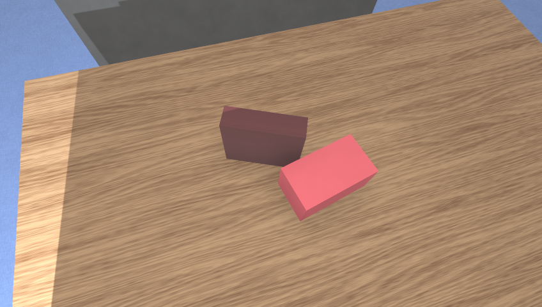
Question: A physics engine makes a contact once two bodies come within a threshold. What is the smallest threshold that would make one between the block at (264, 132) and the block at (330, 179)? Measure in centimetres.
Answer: 0.6 cm

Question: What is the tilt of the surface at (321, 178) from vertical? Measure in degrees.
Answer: 90 degrees

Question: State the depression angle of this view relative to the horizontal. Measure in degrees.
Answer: 64 degrees

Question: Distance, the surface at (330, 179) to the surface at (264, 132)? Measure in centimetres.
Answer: 8.8 cm

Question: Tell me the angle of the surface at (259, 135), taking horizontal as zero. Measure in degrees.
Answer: 90 degrees

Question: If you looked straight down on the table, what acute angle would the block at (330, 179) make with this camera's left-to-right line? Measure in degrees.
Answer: 29 degrees

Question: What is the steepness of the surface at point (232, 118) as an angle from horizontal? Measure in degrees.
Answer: 0 degrees

